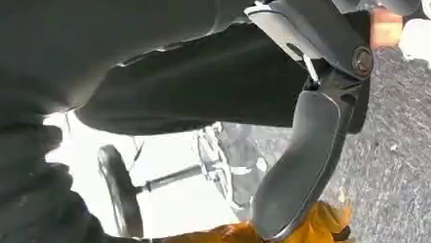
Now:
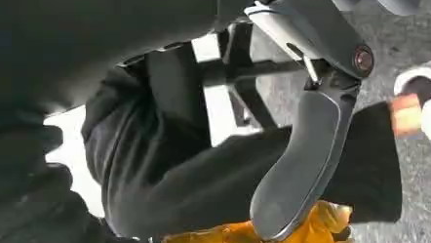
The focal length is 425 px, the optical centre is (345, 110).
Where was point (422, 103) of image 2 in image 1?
[405, 21]
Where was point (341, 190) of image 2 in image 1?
hidden
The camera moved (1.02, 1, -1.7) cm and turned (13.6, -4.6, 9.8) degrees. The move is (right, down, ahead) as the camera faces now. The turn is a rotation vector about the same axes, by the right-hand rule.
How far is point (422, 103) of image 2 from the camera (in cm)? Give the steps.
Same point in image 1: (405, 21)
Lens distortion: small
Without the rotation = (405, 21) rotated by (-13.6, 4.6, -9.8) degrees = (431, 111)
Disparity in x = 431 - 422 = 9 px, too small to triangulate
Depth ~ 61.2 cm
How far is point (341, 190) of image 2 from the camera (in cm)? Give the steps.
Same point in image 1: hidden, so can't triangulate
Depth ~ 51.8 cm
